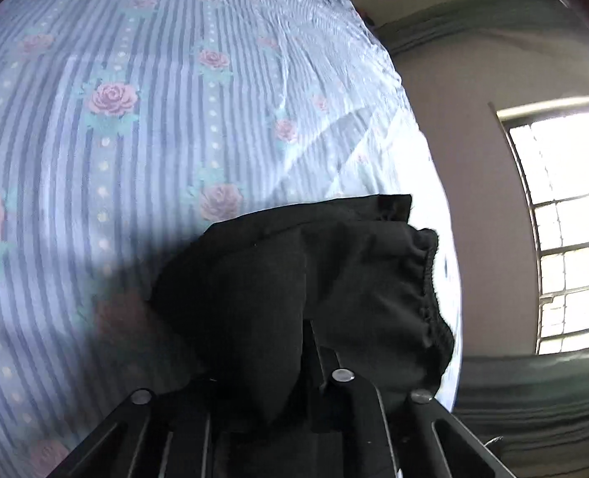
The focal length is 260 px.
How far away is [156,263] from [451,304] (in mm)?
547

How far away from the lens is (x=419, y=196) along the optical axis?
363 mm

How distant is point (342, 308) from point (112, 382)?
0.123m

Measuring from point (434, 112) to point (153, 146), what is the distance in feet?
5.416

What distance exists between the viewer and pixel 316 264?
13.3 centimetres

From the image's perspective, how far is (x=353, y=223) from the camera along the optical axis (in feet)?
0.473

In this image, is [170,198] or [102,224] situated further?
[170,198]

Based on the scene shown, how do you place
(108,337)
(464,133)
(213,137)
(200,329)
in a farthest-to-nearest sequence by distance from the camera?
(464,133), (213,137), (200,329), (108,337)

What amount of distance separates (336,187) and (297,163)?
1.59 inches

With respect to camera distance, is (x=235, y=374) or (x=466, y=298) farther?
(x=466, y=298)

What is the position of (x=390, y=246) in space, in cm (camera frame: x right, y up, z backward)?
(6.5, -0.4, -16.6)

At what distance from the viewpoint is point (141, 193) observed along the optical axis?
0.264 feet

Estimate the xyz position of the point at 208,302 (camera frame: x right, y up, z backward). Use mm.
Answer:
(-29, -22, -82)

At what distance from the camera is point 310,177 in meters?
0.157

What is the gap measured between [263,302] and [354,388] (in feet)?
0.135

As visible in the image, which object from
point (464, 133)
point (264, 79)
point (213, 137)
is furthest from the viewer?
point (464, 133)

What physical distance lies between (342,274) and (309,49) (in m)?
0.225

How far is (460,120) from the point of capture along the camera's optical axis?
3.764 feet

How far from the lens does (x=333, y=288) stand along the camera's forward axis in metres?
0.139

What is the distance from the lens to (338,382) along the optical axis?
7.1 centimetres

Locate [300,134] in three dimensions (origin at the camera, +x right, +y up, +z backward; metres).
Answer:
(0.004, 0.069, -0.159)

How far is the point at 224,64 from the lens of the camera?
0.397 feet

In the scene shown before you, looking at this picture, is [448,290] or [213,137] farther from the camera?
[448,290]
